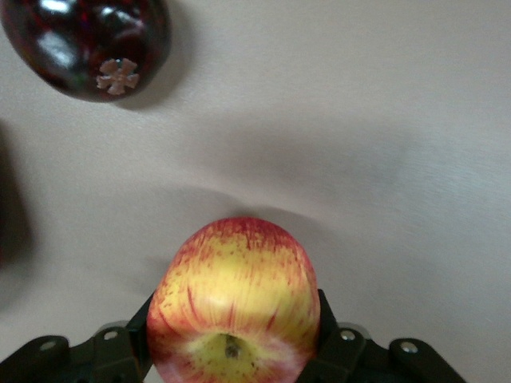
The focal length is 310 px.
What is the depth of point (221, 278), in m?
0.11
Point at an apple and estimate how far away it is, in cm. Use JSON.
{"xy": [233, 315], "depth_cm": 10.5}
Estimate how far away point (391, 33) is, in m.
0.16
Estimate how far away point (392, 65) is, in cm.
16.2
